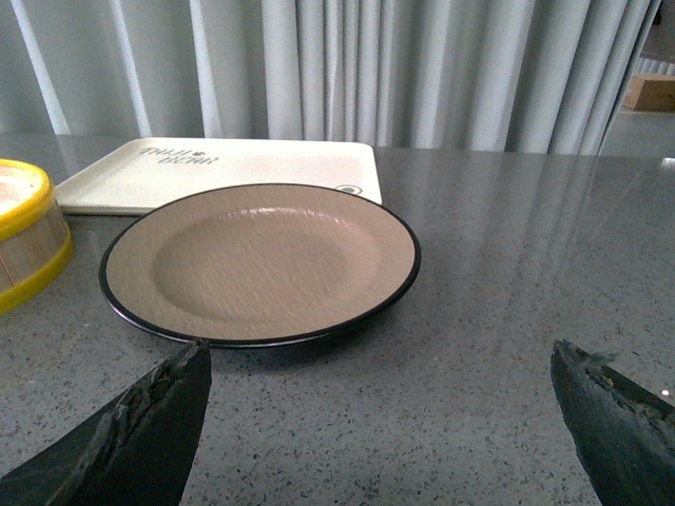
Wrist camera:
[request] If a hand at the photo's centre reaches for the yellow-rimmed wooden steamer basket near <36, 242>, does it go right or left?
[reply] left
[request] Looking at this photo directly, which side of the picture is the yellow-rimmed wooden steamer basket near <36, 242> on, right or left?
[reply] left
